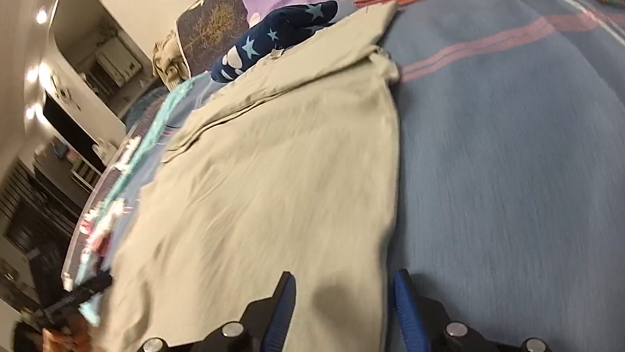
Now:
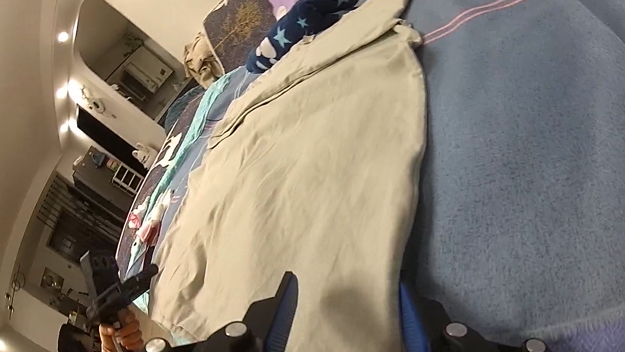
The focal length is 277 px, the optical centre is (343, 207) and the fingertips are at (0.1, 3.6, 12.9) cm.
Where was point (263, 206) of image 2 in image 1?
[209, 254]
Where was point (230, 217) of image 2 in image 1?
[177, 255]
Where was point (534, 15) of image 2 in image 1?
[531, 65]
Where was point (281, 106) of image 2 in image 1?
[238, 132]
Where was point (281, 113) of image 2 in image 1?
[237, 142]
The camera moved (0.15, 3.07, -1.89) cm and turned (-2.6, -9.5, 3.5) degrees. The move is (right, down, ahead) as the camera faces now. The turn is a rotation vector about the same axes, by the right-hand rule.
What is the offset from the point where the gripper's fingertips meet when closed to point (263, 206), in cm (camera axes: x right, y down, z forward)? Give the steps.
Same point in image 1: (209, 254)
Lens distortion: too large to triangulate
Depth ≈ 20.8 cm
Right of the camera ≈ -6.2 cm
Down from the camera ≈ -0.1 cm
Offset = (right, down, depth) − fingertips = (-6.2, -0.1, 20.8) − (0.1, 3.6, 12.9) = (-6.3, -3.7, 7.9) cm
Would closing now pinch that exact spot? no
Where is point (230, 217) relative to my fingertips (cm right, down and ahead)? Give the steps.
Same point in image 1: (177, 255)
Lens distortion: too large to triangulate
Depth ≈ 23.7 cm
Right of the camera ≈ -10.3 cm
Down from the camera ≈ 0.9 cm
Offset = (right, down, depth) − fingertips = (-10.3, 0.9, 23.7) − (0.1, 3.6, 12.9) = (-10.4, -2.7, 10.8) cm
Would closing now pinch that exact spot? no
